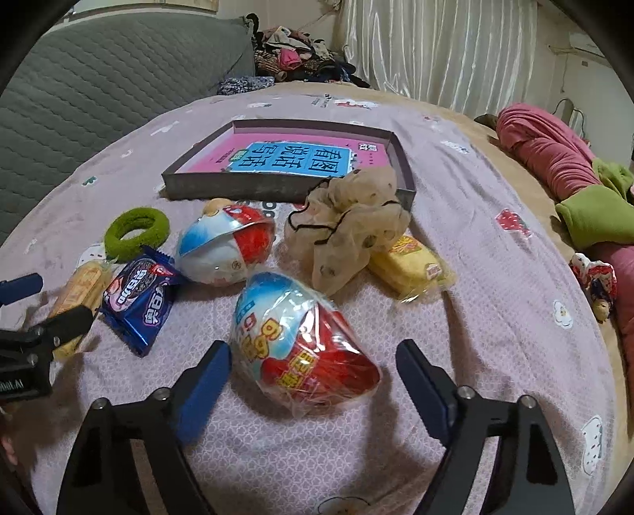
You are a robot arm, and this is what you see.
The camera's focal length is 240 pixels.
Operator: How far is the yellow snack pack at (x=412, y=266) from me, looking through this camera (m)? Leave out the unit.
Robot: 0.15
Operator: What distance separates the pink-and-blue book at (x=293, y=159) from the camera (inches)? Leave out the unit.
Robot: 12
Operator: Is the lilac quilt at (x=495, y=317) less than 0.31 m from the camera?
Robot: Yes
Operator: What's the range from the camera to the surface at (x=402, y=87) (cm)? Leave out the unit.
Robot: 172
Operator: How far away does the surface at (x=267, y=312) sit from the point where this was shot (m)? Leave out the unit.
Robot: 0.09
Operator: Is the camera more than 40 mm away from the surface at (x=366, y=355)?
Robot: Yes
